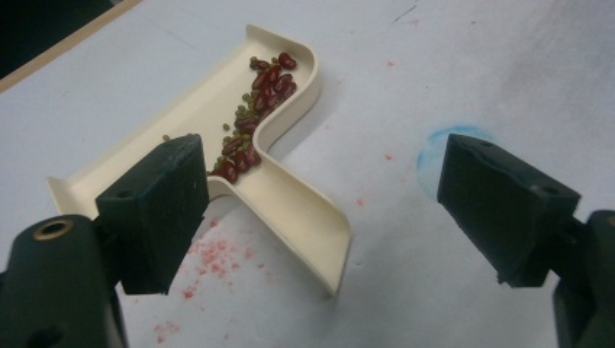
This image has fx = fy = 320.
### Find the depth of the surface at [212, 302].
14.6 cm

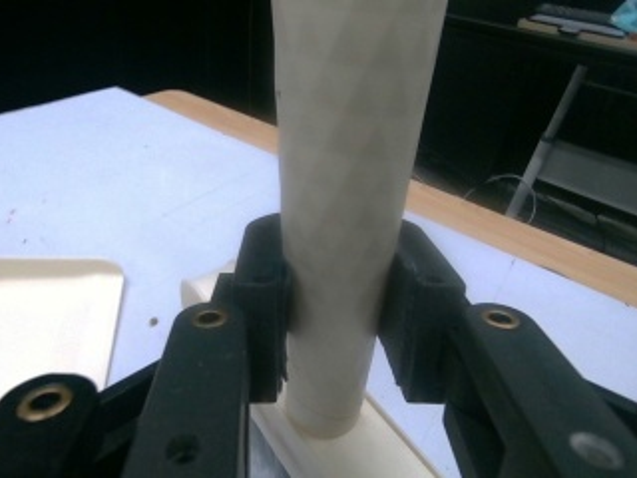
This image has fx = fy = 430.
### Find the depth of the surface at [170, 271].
29.1 cm

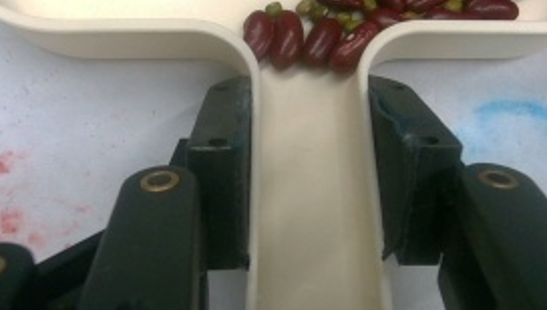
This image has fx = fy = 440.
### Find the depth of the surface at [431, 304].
10.0 cm

